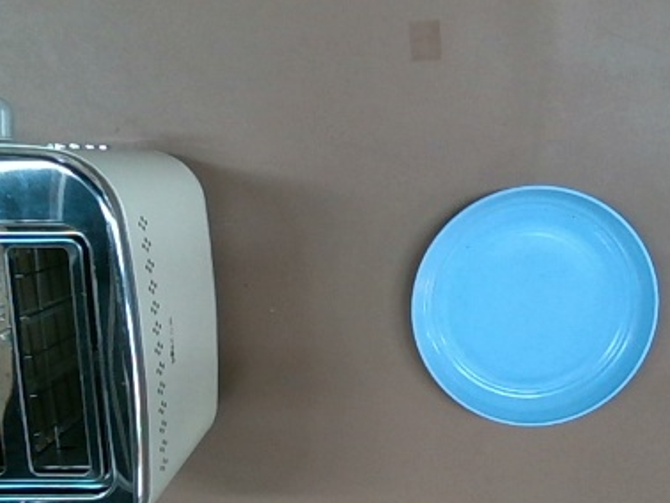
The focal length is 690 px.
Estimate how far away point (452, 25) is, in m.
0.530
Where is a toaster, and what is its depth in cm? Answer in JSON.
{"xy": [85, 236], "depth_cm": 38.4}
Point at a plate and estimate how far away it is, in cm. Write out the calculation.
Location: (534, 298)
Edge pixels: (412, 306), (658, 306)
Span in the image = 658 - 412 = 246 px
Physical span: about 20.0 cm
Distance = focal length * physical span / span in the image = 690 * 20.0 / 246 = 56.1 cm
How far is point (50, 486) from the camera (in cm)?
41.6
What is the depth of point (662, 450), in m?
0.598
